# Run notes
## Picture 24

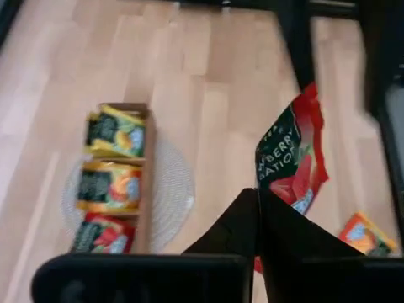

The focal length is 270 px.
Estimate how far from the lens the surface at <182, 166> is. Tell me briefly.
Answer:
445 mm.
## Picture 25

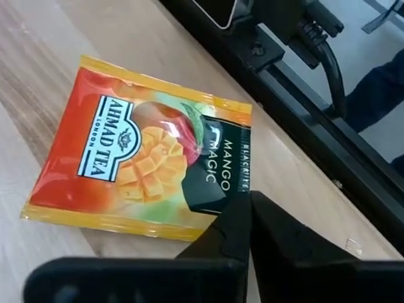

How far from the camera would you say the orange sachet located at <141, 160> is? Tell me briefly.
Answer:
Roughly 105 mm from the viewpoint.
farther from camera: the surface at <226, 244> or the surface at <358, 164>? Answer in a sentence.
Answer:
The surface at <358, 164> is further.
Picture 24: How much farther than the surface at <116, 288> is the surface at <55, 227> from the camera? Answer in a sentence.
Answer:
I'd say 376 mm.
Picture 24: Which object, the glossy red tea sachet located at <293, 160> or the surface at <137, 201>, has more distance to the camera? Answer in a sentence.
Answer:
That would be the surface at <137, 201>.
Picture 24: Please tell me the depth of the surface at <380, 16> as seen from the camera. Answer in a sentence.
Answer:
It's 99 mm away.
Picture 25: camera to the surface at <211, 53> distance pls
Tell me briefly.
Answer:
Close to 147 mm.
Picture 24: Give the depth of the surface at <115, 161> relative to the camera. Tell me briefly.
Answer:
Estimated at 396 mm.
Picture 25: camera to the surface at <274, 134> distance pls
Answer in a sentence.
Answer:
I'd estimate 124 mm.
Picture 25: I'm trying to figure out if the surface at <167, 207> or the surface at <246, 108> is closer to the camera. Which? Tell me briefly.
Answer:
The surface at <167, 207>, by the look of it.
